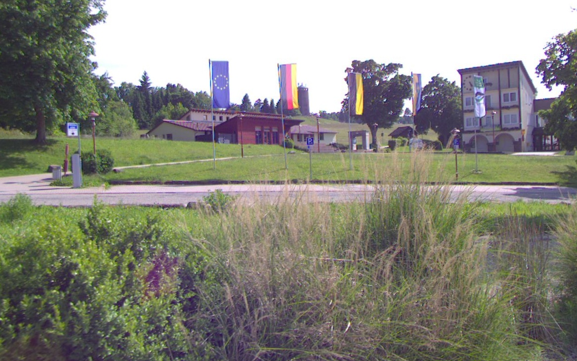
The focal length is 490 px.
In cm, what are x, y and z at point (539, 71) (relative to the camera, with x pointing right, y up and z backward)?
(746, 314, -1485)

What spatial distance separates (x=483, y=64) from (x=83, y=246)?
2930 inches

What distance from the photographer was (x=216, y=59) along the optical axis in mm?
32227

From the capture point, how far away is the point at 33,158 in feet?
103

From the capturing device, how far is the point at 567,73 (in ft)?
49.1

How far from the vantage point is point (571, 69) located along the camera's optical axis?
14.8 metres

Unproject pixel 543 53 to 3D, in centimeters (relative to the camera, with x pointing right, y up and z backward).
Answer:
(732, 354, -1435)

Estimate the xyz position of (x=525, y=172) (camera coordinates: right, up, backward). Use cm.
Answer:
(1745, 59, -3690)

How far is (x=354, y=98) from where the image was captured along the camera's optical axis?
118 ft

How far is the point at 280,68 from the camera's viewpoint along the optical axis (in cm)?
3361

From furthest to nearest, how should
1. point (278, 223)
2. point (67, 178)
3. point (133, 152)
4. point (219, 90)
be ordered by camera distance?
point (133, 152) > point (219, 90) > point (67, 178) > point (278, 223)

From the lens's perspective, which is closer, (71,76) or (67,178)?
(67,178)

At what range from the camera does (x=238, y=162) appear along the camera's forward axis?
34.0 metres

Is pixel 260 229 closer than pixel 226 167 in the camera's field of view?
Yes

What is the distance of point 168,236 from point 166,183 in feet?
60.2

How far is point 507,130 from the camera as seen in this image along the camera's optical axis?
71481 mm

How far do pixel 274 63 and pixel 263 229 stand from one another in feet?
103

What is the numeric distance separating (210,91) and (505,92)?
177ft

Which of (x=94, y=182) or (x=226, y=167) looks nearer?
(x=94, y=182)

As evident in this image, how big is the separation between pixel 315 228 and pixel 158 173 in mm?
27038

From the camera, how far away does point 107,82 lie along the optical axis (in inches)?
2969

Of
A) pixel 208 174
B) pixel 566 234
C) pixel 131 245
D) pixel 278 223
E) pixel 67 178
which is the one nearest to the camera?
pixel 278 223

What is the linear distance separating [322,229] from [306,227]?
0.22m
